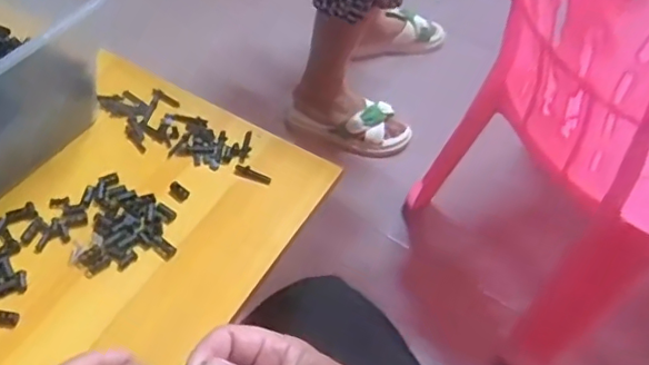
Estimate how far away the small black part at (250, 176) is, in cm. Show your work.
Edge pixels: (235, 167), (271, 181)
Real size ≈ 3.6 cm
Apparent size = √((271 − 235)² + (181 − 167)²) = 39 px
Focal length ≈ 620 px
Distance = focal length × real size / apparent size = 620 × 3.6 / 39 = 57.2 cm
